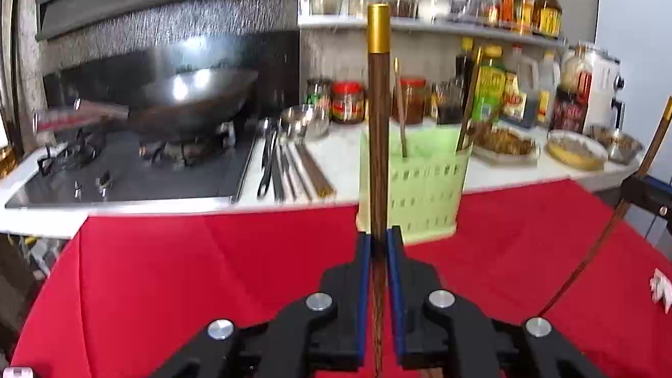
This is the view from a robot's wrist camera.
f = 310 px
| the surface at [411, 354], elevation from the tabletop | 22 cm |
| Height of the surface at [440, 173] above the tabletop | 10 cm |
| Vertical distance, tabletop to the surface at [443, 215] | 3 cm |
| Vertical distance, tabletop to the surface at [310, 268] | 0 cm |
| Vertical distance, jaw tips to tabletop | 20 cm |
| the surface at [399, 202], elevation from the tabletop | 7 cm |
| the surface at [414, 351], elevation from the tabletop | 22 cm |
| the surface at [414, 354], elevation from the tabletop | 22 cm |
